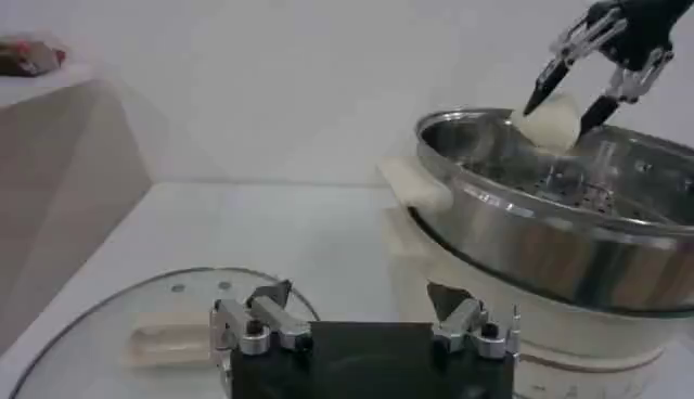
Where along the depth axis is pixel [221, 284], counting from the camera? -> Approx. 46.1 cm.
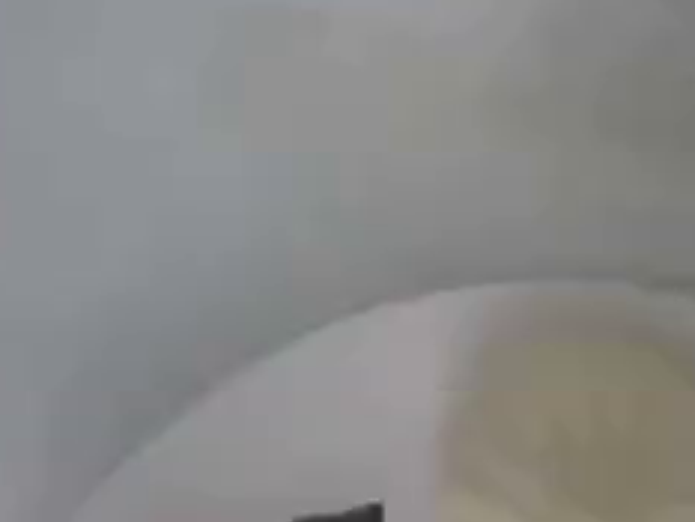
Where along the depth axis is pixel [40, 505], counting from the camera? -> Approx. 29.3 cm.
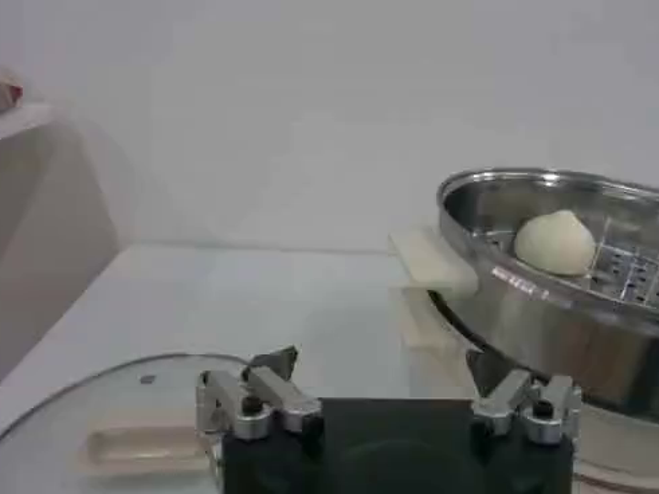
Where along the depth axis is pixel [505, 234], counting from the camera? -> Approx. 45.9 cm.
